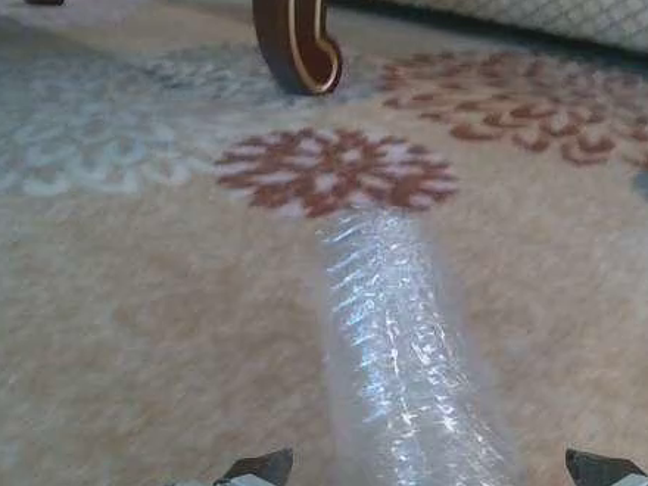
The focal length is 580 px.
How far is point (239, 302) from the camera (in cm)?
35.5
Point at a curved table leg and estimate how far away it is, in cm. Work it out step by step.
Pixel: (299, 37)
Opposite edges: (258, 38), (325, 26)
Size in the image = √((325 − 258)² + (38 − 26)²) = 68 px
Physical size ≈ 7.9 cm
Depth = focal length × physical size ÷ size in the image = 580 × 7.9 ÷ 68 = 67.4 cm
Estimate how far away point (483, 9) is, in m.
1.062
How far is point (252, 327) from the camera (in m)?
0.337
